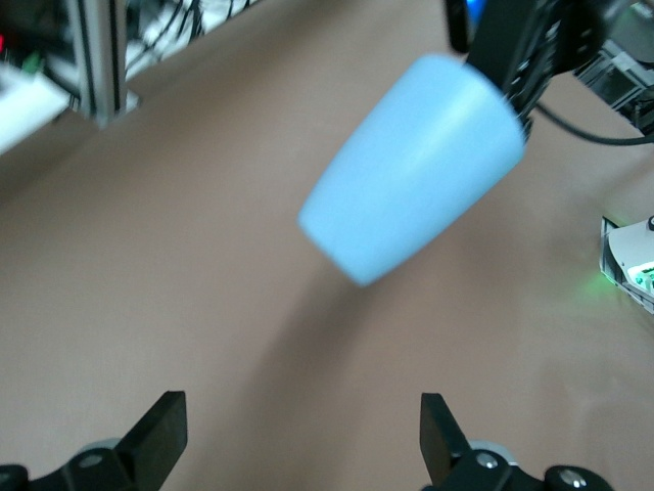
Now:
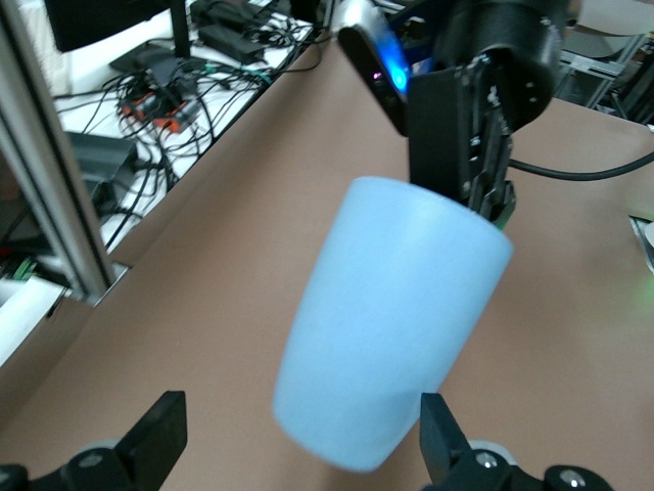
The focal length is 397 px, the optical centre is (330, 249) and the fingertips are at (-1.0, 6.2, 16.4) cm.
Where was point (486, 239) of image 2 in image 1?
[512, 133]
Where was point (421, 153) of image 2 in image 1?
[481, 51]
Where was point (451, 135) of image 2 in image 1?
[510, 45]
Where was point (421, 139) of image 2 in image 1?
[486, 38]
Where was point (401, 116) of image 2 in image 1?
[461, 23]
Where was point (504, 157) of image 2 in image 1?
[538, 91]
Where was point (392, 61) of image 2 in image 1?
out of view
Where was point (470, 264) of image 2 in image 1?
[492, 148]
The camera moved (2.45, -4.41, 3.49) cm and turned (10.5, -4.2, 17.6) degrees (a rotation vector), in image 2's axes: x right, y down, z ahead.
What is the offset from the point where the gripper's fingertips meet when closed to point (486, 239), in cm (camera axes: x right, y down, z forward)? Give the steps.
Match in image 1: (512, 133)
Lens distortion: small
Without the rotation = (512, 133) rotated by (-10.5, 4.2, -17.6) degrees = (506, 153)
Disparity in y = 153 - 239 = -86 px
Pixels from centre = 153 - 249 = -96 px
Depth = (focal length * move down - pixels from centre * move ahead) / disparity = (397 * (-4.41) - (-96) * 3.49) / (-86) = (-1750.77 - (-335.04)) / (-86) = -1415.73 / (-86) = 16.5 cm
Right of the camera = (x - centre x) * depth / focal length = (486 - 330) * 16.5 / 397 = 6.5 cm
Down from the camera = (y - centre y) * depth / focal length = (239 - 249) * 16.5 / 397 = -0.4 cm
From the fingertips = (right, down, depth) - fingertips = (6.5, -0.4, 16.5) - (-1.0, 6.2, 16.4) = (7.5, -6.6, 0.1) cm
Between the fingers? no
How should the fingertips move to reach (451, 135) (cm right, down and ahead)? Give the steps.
Match in image 1: (510, 45)
Lens distortion: small
Without the rotation = (510, 45) rotated by (-10.5, 4.2, -17.6) degrees = (472, 79)
Disparity in y = 79 - 135 = -56 px
Pixels from centre = 79 - 249 = -170 px
Depth = (focal length * move down - pixels from centre * move ahead) / disparity = (397 * (-4.41) - (-170) * 3.49) / (-56) = (-1750.77 - (-593.3)) / (-56) = -1157.47 / (-56) = 20.7 cm
Right of the camera = (x - centre x) * depth / focal length = (451 - 330) * 20.7 / 397 = 6.3 cm
Down from the camera = (y - centre y) * depth / focal length = (135 - 249) * 20.7 / 397 = -5.9 cm
From the fingertips = (right, down, depth) - fingertips = (6.3, -5.9, 20.7) - (-1.0, 6.2, 16.4) = (7.3, -12.1, 4.3) cm
Between the fingers? no
